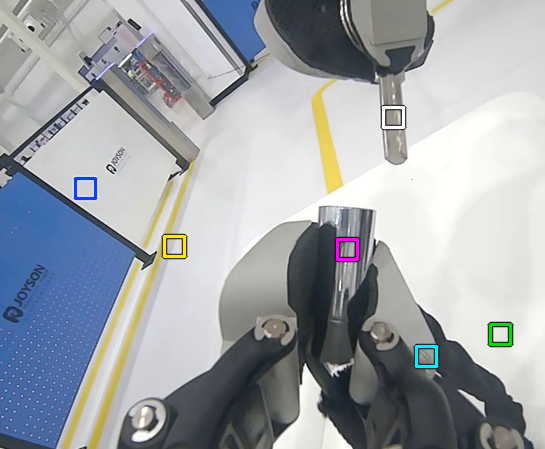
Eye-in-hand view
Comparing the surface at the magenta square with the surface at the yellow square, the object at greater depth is the surface at the yellow square.
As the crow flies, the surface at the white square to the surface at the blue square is 3.06 m.
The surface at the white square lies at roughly 0.11 m from the camera.
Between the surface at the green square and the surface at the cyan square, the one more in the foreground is the surface at the cyan square.
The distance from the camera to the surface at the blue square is 2.78 m.
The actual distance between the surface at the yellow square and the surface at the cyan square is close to 2.81 m.
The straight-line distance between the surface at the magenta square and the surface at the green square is 0.32 m.
